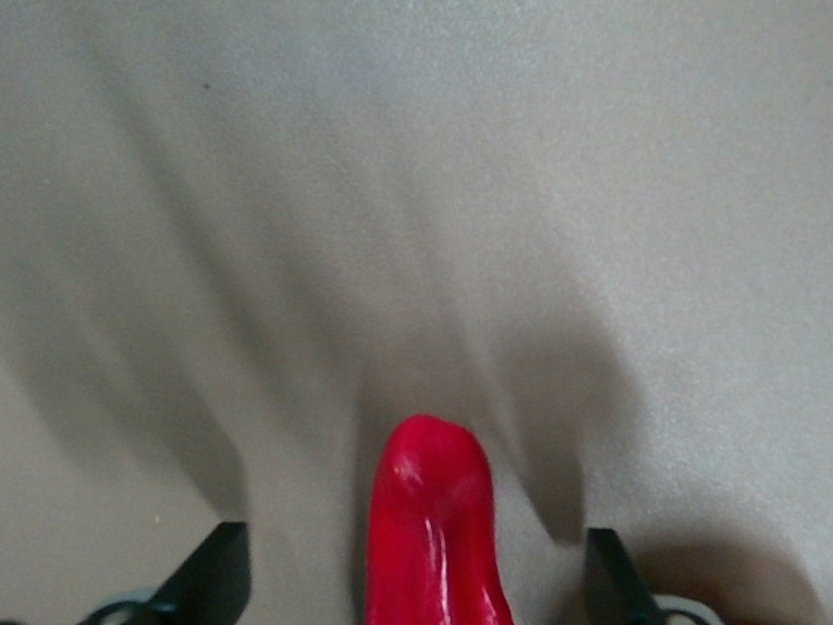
1. How far is the chili seen at (437,577) from the end effector fingertips? In cm, please.
3.2 centimeters
